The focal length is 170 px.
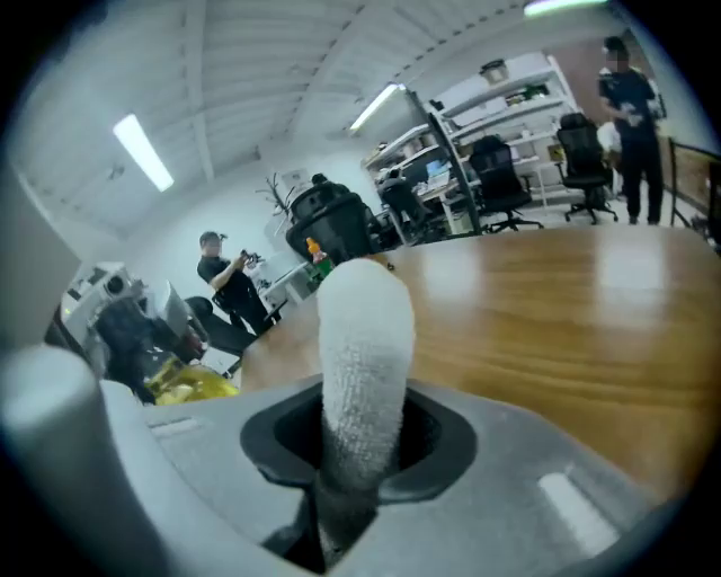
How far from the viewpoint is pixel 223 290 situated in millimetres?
1332

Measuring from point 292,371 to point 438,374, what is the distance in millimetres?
248

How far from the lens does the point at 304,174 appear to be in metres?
2.575

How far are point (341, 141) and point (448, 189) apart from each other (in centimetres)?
270.4

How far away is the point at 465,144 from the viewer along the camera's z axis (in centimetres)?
203.6

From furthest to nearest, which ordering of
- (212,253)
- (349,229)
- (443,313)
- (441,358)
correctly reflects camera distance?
(212,253)
(349,229)
(443,313)
(441,358)

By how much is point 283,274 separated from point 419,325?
187.8cm

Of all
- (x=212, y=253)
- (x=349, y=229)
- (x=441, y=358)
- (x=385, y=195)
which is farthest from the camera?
(x=385, y=195)

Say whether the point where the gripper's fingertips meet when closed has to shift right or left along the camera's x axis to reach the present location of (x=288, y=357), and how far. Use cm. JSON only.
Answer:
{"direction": "left", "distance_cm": 15.0}

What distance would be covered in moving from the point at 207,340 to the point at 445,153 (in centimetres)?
190.7

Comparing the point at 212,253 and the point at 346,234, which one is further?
the point at 212,253

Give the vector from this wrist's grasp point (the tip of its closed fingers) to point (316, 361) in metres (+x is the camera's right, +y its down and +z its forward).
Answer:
(-0.074, 0.067, 0.166)

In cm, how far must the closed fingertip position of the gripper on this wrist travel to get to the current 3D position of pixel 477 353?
12.8

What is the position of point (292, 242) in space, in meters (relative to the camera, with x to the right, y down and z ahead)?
(-0.428, -0.286, 0.961)

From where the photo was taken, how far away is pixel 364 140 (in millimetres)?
3184

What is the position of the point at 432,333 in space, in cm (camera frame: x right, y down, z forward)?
(8.5, 5.3, 20.1)

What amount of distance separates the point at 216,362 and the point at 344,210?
310.6 centimetres

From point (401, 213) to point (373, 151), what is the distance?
1908 mm

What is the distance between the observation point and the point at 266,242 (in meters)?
2.425

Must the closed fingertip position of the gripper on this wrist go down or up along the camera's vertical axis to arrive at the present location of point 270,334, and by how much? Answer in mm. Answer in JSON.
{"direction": "down", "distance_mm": 93}

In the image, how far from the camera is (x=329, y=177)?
2.846 meters

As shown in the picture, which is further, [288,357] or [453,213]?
[453,213]

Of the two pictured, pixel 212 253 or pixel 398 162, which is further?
pixel 398 162

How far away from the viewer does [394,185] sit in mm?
1925

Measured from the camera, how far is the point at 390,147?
2636 millimetres

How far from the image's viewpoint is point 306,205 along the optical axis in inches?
34.94

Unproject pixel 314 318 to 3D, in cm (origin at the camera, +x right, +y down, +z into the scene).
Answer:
(-12.9, 7.4, 44.0)
